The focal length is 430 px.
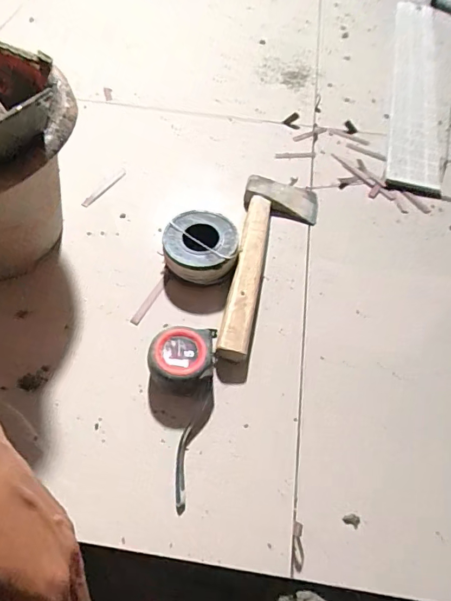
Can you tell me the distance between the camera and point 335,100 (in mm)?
677

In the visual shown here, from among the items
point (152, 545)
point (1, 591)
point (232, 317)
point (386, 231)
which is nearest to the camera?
point (1, 591)

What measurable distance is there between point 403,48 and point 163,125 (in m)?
0.431

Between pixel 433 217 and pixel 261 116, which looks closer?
pixel 433 217

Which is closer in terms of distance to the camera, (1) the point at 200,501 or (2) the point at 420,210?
(1) the point at 200,501

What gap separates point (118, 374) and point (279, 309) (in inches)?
7.11

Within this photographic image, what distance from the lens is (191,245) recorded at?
0.475 m

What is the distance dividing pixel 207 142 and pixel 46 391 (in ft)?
1.423

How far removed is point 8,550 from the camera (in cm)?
24.3

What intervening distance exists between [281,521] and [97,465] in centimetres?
16.6

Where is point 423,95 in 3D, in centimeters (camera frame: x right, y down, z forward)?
(30.0, -31.1, 65.9)

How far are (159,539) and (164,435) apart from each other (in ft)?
0.278

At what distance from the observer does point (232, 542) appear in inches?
13.92

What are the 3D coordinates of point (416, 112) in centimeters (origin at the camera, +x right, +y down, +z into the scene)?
(27.9, -27.4, 63.5)

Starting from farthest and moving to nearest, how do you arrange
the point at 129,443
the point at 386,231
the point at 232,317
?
the point at 386,231
the point at 232,317
the point at 129,443

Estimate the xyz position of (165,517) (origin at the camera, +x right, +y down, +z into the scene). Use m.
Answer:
(-0.051, 0.182, 0.364)

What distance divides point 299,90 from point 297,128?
11.0 centimetres

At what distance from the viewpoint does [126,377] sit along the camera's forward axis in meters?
0.429

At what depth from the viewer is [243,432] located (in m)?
0.410

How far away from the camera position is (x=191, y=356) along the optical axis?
1.336 feet

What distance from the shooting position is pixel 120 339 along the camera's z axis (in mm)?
459

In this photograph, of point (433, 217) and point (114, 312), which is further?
point (433, 217)

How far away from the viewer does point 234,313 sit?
444 mm
